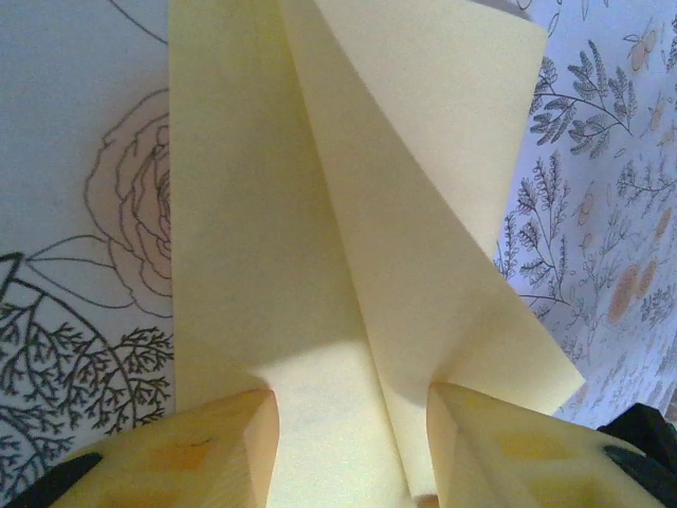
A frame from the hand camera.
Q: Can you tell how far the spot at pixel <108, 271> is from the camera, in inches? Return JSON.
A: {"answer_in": 2.5}
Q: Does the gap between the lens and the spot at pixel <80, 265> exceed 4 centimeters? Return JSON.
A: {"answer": true}
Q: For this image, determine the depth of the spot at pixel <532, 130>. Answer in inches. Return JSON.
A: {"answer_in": 5.1}
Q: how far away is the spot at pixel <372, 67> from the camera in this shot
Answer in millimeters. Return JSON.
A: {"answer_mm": 83}
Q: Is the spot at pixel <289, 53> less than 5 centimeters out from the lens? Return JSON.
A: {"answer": false}
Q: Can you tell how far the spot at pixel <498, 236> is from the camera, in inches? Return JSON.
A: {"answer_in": 5.3}
